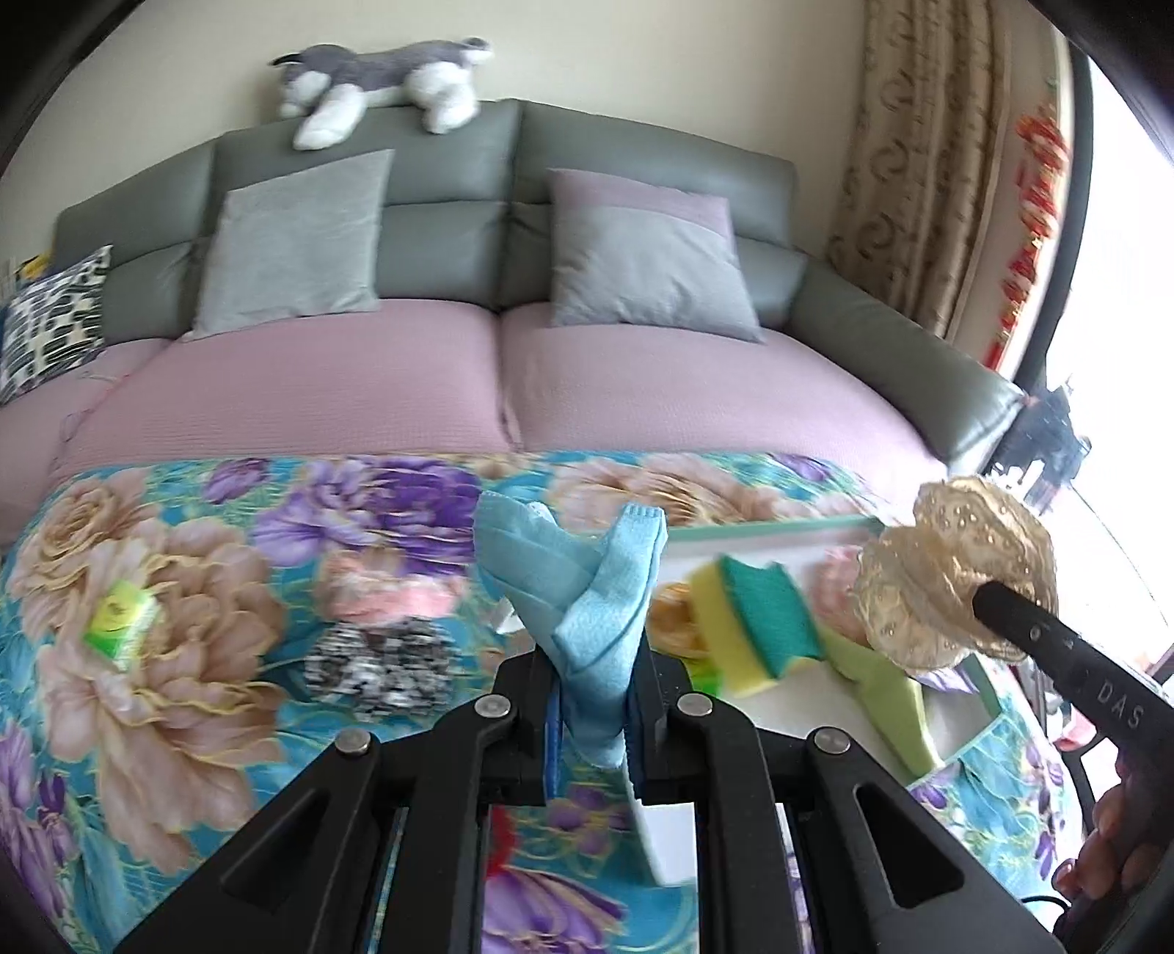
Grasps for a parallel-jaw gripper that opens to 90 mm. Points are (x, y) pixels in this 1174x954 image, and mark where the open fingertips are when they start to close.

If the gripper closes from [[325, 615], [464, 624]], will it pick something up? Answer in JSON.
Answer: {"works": true}

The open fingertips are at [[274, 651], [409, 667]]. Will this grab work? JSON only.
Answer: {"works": false, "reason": "slips"}

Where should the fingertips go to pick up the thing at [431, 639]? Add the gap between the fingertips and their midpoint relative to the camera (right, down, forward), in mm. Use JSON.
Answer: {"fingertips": [[326, 622], [464, 649]], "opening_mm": 90, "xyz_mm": [-114, 77, 240]}

